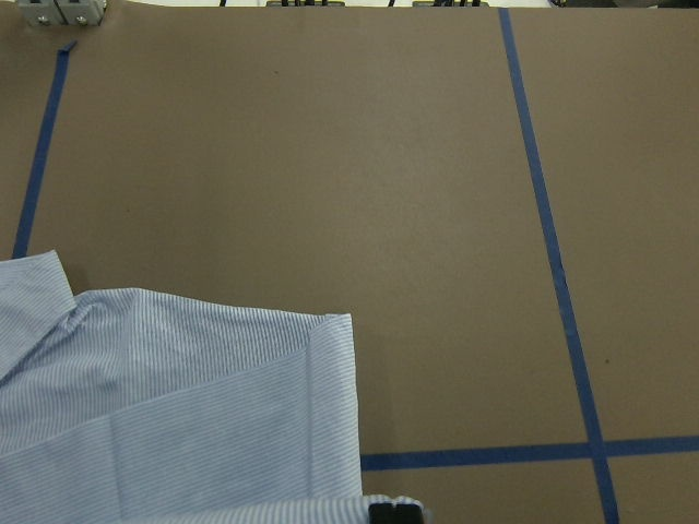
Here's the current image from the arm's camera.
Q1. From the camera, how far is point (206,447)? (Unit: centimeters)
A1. 31.8 cm.

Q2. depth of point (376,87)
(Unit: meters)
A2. I'd estimate 0.443 m.

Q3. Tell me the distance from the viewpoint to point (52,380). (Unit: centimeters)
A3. 33.0 cm.

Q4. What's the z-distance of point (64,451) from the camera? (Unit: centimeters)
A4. Its depth is about 31.1 cm.

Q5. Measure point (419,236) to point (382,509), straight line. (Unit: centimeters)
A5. It's about 25.5 cm.

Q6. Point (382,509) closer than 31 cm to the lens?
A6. Yes

